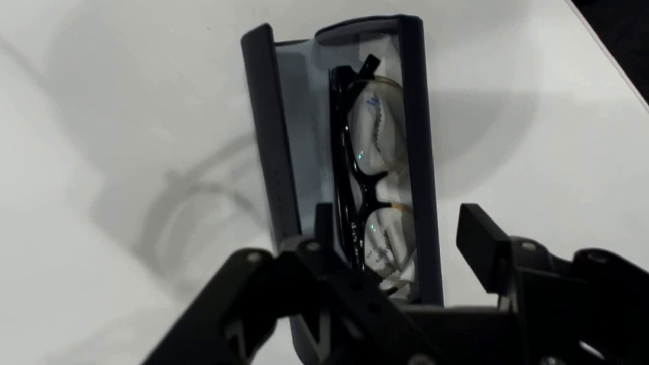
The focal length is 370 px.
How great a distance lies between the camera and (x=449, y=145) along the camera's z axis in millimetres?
217

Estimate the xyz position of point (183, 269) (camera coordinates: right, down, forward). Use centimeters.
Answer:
(-8.5, 5.1, 22.1)

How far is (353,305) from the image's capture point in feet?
0.29

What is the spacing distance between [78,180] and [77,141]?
0.02 m

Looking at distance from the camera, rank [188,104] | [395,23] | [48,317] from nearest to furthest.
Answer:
[395,23] → [188,104] → [48,317]

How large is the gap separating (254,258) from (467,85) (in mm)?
161

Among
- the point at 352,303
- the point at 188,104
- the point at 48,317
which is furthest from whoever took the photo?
the point at 48,317

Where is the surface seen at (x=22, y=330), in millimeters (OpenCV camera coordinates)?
(-182, 88, 222)

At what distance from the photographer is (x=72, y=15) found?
0.617 feet

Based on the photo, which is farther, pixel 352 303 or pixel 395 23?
pixel 395 23

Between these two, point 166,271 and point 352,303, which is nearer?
point 352,303

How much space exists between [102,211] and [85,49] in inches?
3.40

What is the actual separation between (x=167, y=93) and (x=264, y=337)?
0.14 meters

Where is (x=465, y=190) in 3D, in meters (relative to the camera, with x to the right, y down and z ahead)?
(0.084, 0.004, 0.224)

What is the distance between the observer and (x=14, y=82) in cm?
19.3

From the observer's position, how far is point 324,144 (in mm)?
207

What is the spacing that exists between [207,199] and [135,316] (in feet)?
0.29

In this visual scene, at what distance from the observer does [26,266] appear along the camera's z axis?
214mm

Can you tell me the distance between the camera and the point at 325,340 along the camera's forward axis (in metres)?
0.10

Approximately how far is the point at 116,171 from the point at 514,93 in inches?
9.01

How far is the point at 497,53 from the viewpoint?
0.683ft

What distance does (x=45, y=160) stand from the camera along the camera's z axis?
0.663 ft
